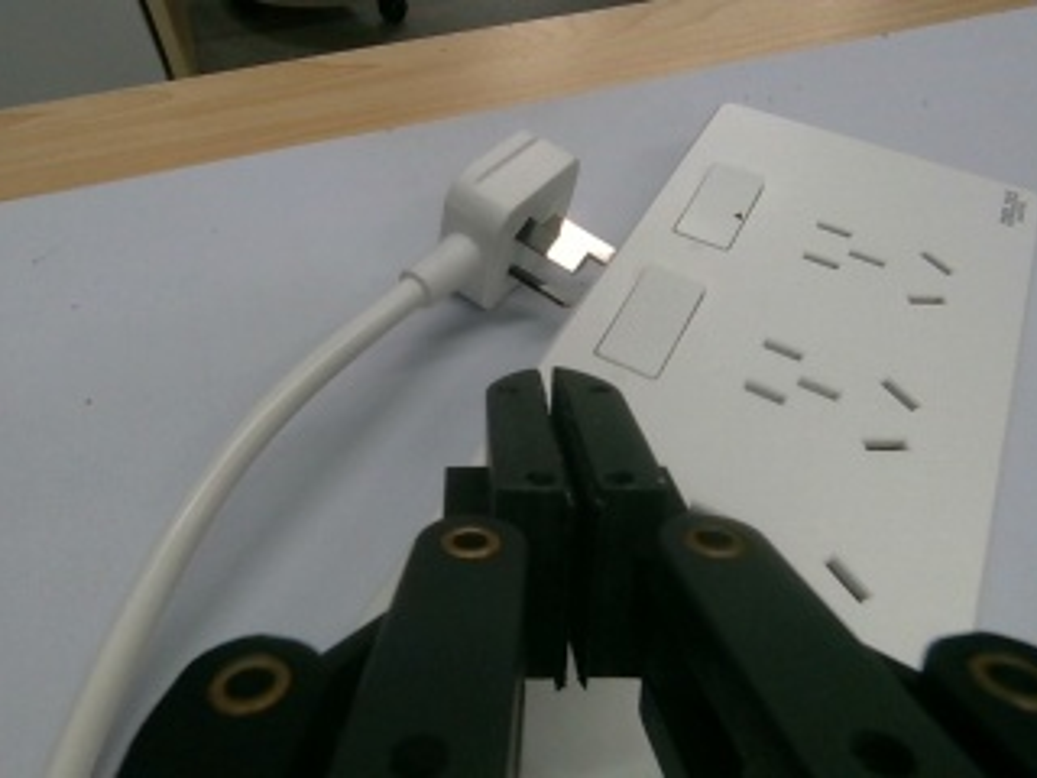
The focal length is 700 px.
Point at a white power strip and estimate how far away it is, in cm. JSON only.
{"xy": [795, 322], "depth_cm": 14.9}
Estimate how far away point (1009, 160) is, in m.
0.226
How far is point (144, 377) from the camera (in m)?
0.172
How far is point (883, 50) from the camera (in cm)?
27.1
